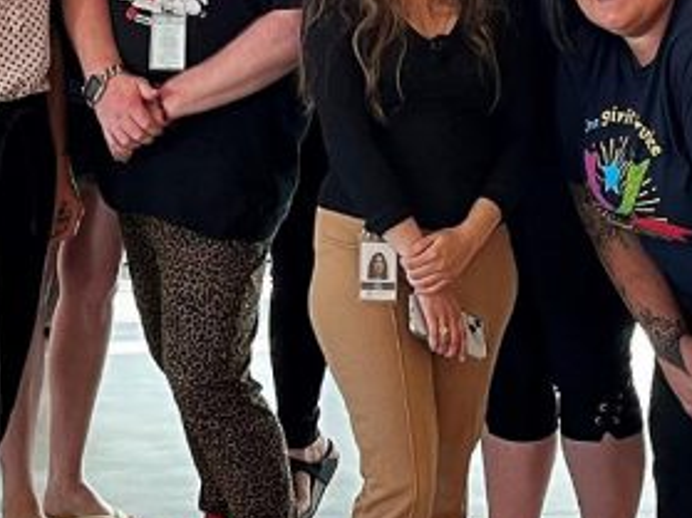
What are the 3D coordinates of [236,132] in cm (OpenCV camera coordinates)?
(-19, -22, 341)

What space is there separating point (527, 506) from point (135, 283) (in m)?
0.83

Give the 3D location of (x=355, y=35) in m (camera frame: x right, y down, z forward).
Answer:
(0.02, -0.33, 2.98)

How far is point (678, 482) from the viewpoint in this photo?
3237 mm

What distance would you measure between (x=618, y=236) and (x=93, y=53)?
0.94 meters

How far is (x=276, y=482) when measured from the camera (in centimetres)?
352

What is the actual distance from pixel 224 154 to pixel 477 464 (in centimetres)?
168

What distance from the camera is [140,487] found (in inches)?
184

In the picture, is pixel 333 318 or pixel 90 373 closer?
pixel 333 318

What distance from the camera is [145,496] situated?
460 centimetres

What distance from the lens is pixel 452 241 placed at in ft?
9.84

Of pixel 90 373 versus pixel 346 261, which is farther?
pixel 90 373

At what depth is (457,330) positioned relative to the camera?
3.03 m

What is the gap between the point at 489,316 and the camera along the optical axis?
3.11 metres

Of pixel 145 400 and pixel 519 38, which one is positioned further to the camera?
pixel 145 400

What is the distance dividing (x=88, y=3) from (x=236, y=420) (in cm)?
76

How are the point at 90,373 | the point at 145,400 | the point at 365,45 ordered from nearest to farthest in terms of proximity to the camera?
1. the point at 365,45
2. the point at 90,373
3. the point at 145,400

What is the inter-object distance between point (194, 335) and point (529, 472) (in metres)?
0.68

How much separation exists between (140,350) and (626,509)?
2.71 meters

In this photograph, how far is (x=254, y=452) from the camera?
3.50m

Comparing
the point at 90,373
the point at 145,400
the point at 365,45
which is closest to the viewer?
the point at 365,45

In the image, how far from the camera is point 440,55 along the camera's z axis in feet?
9.90

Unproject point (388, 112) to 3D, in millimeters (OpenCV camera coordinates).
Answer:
(64, -221, 3022)
